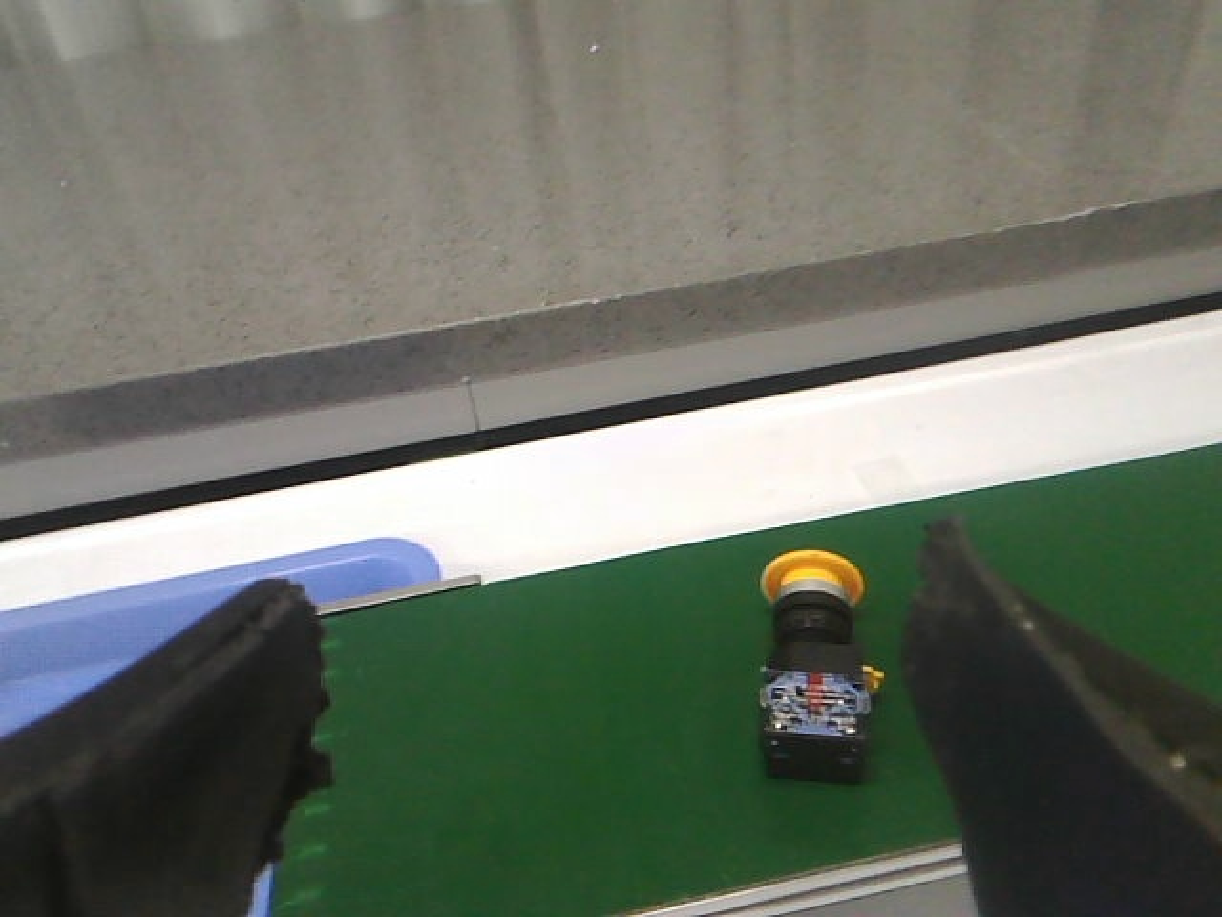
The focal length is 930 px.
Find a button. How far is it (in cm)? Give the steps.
Location: (820, 667)
Opposite edges: (819, 780), (823, 550)
Apparent size = sqrt((823 - 819)^2 + (780 - 550)^2) = 230 px
True size: about 8.7 cm
Distance = focal length * true size / apparent size = 930 * 8.7 / 230 = 35.2 cm
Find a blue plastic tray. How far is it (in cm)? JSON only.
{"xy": [170, 602], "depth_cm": 46.2}
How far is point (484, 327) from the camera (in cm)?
53.2
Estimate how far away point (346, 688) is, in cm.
37.0
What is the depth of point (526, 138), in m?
0.74
